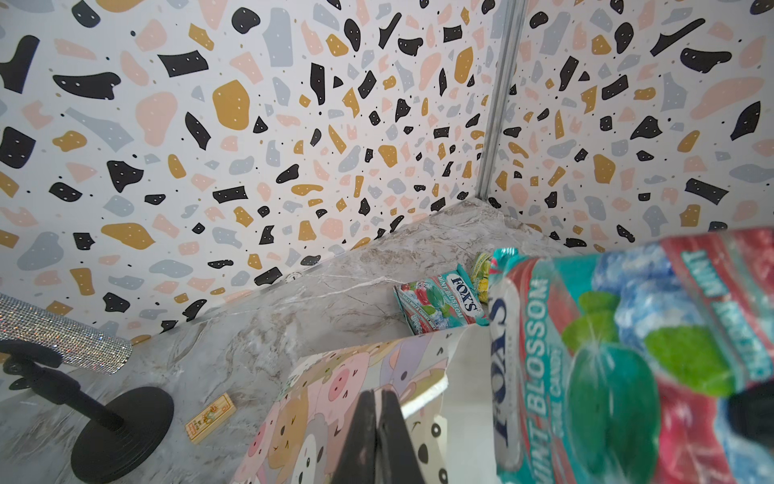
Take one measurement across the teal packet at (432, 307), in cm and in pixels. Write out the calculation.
Real size ≈ 14.3 cm
Opposite edges: (405, 317), (475, 293)
Size in the image = √((475 - 405)² + (317 - 293)²) = 74 px
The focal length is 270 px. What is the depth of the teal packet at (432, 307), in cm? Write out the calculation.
Depth = focal length × real size / size in the image = 270 × 14.3 / 74 = 52.2 cm
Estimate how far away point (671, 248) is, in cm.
9.7
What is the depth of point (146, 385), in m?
0.441
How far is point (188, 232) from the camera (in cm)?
47.8
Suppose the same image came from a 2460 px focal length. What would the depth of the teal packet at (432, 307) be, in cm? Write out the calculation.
Depth = focal length × real size / size in the image = 2460 × 14.3 / 74 = 475.4 cm
